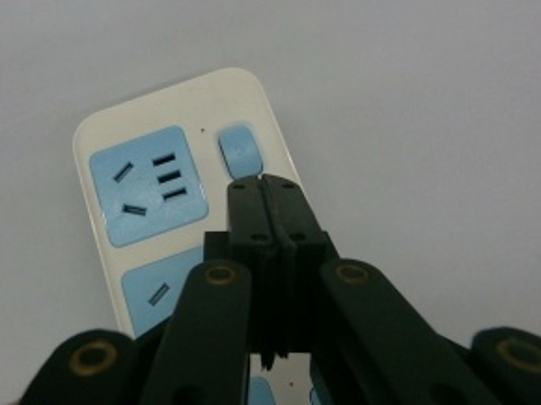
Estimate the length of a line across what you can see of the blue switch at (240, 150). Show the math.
Physical size ≈ 1.2 cm
Opposite edges: (222, 157), (256, 145)
Size in the image = √((256 - 222)² + (157 - 145)²) = 36 px
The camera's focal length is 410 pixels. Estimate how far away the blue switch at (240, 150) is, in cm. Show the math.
Distance = focal length · physical size / size in the image = 410 · 1.2 / 36 = 13.7 cm
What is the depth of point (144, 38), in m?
0.182
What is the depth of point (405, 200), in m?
0.159
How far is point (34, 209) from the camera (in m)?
0.167
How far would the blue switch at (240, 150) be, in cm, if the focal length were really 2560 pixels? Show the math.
Distance = focal length · physical size / size in the image = 2560 · 1.2 / 36 = 85.3 cm
